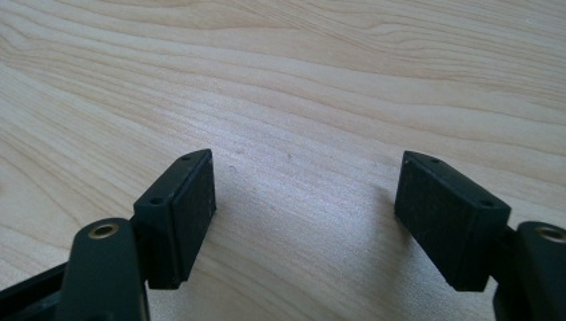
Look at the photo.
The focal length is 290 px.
(1) Range to the spot at 254,39?
[1] 55 centimeters [2] 28 centimeters [3] 15 centimeters [4] 8 centimeters
Solution: [3] 15 centimeters
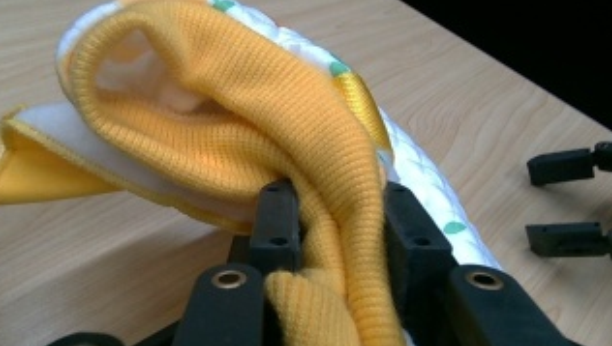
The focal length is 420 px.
(2) Range to the spot at 349,176?
[1] 9 centimeters [2] 3 centimeters [3] 2 centimeters [4] 5 centimeters
Solution: [1] 9 centimeters
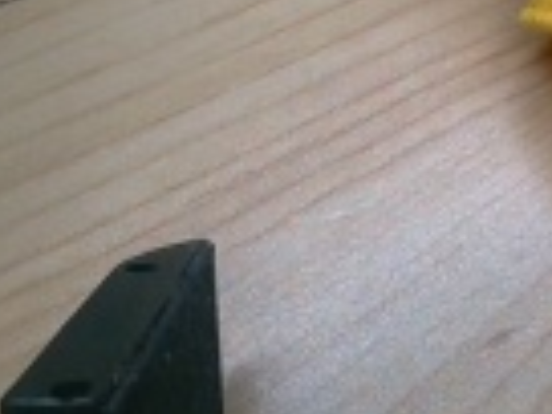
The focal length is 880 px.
(3) Range to the spot at 148,294?
[1] 8 centimeters [2] 5 centimeters
Solution: [1] 8 centimeters
